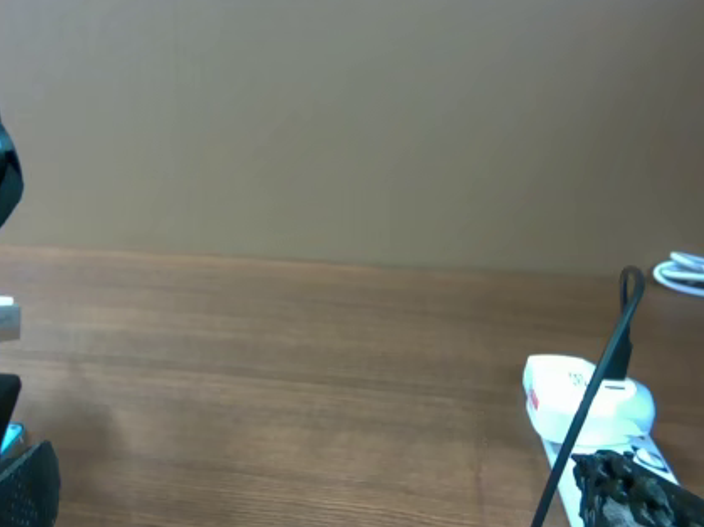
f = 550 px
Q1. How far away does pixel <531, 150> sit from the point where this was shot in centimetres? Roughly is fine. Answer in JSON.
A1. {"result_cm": 59}

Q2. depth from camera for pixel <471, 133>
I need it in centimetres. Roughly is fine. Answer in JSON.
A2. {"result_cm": 58}

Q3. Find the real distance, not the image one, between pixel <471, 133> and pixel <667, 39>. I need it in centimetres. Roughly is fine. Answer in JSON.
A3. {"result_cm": 20}

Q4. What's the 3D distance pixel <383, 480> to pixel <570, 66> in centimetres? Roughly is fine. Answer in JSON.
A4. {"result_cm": 44}

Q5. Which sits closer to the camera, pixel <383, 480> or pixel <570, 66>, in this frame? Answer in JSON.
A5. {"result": "pixel <383, 480>"}

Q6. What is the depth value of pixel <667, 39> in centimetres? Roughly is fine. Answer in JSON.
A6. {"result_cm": 54}

